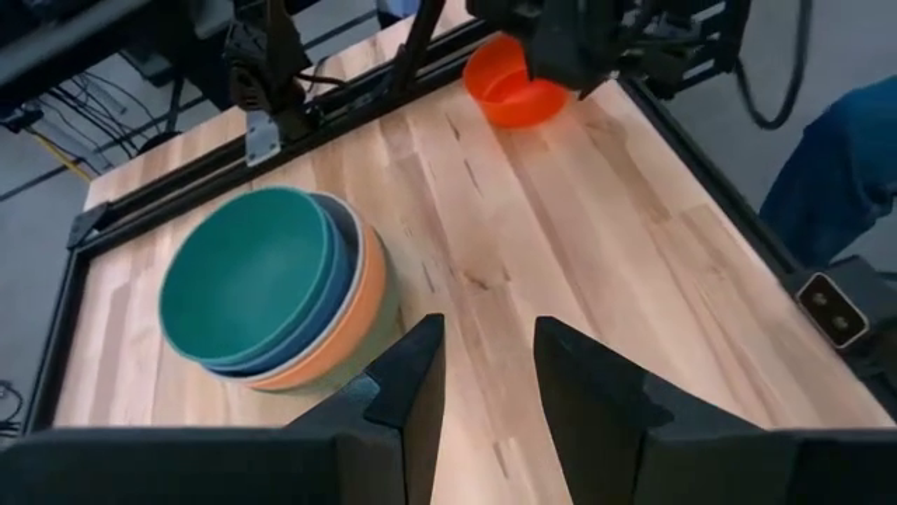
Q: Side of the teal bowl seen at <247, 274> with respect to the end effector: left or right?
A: left
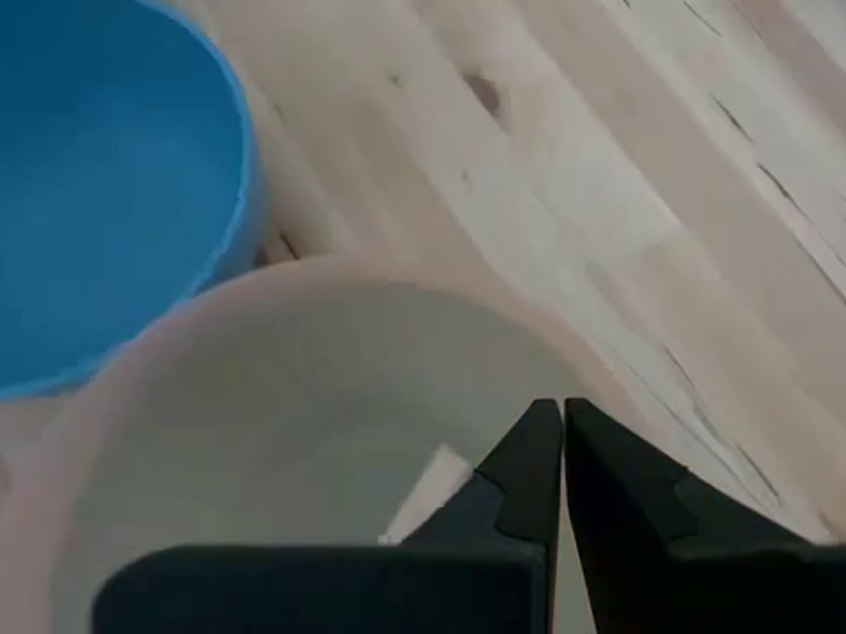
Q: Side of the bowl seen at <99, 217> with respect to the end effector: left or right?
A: left
